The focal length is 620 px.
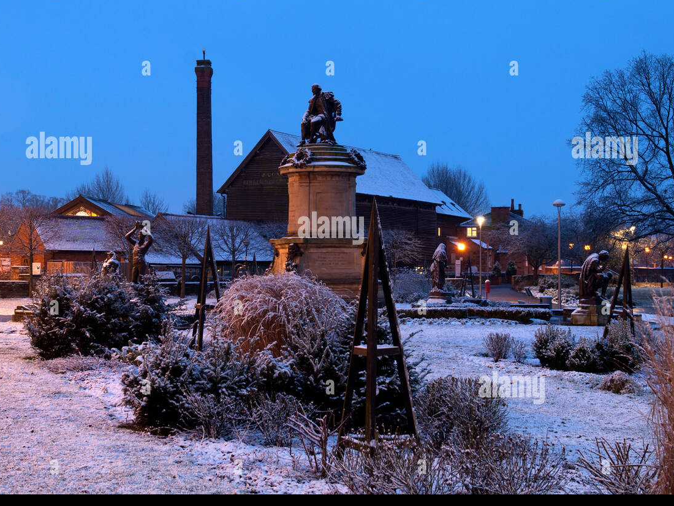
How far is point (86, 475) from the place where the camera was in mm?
4603

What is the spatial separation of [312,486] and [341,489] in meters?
0.23

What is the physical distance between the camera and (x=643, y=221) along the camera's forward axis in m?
30.8

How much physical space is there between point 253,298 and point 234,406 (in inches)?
67.7

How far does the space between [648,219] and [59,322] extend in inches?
1135

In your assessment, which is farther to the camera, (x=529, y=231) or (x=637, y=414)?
(x=529, y=231)

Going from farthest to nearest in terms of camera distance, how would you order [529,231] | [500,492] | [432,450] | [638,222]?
[529,231], [638,222], [432,450], [500,492]

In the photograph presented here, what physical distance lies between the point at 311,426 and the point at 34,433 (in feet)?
8.69

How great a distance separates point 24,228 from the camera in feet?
131

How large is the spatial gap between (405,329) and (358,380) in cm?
1017

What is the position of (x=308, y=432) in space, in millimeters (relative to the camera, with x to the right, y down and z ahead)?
(-237, 1492, 5132)

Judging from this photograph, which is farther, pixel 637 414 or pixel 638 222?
pixel 638 222

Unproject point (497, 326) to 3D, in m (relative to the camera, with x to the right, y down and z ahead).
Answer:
(4.52, 2.07, 17.48)

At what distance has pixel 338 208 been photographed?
16416 millimetres

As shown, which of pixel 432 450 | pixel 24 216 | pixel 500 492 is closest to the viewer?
pixel 500 492

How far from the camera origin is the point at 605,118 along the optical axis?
32.6m

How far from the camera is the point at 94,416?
265 inches

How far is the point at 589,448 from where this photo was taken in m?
5.86

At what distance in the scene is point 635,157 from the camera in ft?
104

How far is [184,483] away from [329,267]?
1172cm

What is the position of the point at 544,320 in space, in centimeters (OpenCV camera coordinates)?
(641, 208, 1919)

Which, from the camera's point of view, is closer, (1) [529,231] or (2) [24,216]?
(2) [24,216]

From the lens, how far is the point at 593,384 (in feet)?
30.6
